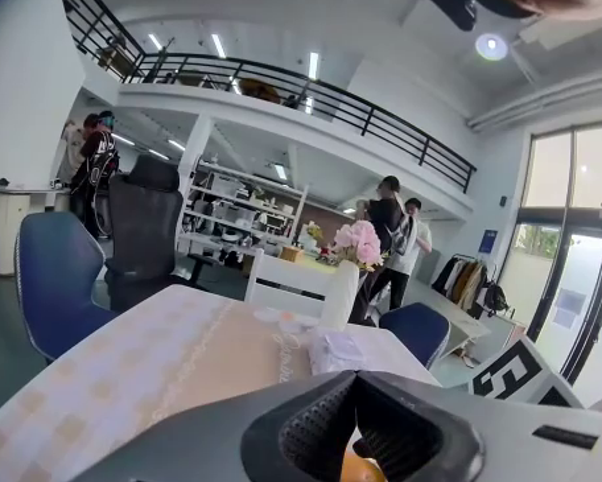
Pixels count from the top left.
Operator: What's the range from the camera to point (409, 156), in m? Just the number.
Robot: 3.38
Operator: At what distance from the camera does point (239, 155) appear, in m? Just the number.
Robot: 5.29
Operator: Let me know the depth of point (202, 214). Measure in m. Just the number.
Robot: 3.40
